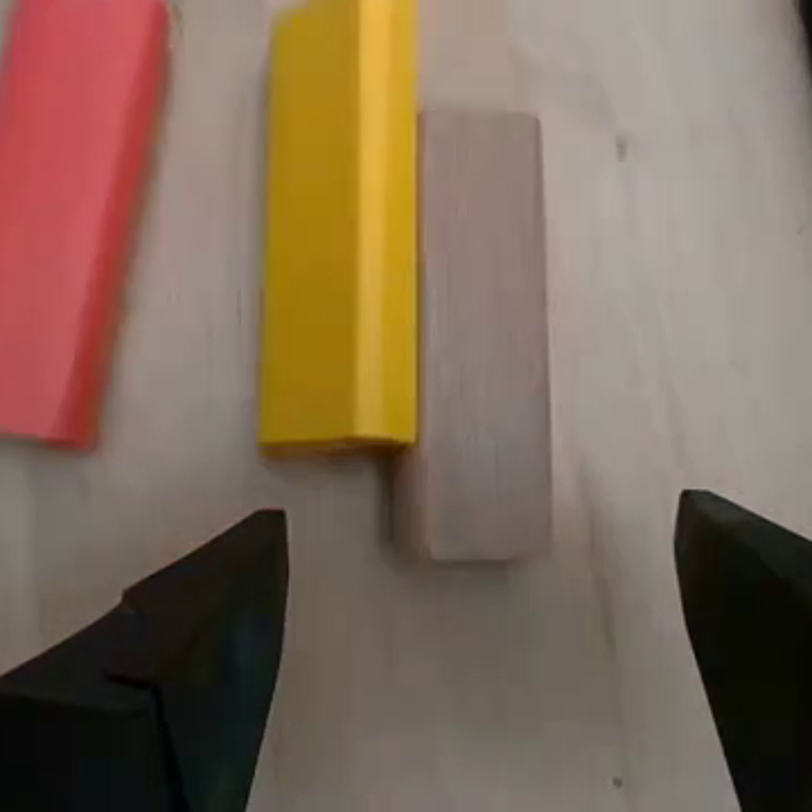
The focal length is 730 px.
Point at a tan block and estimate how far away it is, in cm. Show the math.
Position in the image: (477, 328)
Edge pixels: (470, 111), (470, 560)
Apparent span = 560 − 111 = 449 px
Actual span ≈ 6.9 cm
Distance from the camera = focal length × actual span ÷ apparent span = 730 × 6.9 ÷ 449 = 11.2 cm
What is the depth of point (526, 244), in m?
0.113
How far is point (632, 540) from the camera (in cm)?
12.4
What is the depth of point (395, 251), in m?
0.105
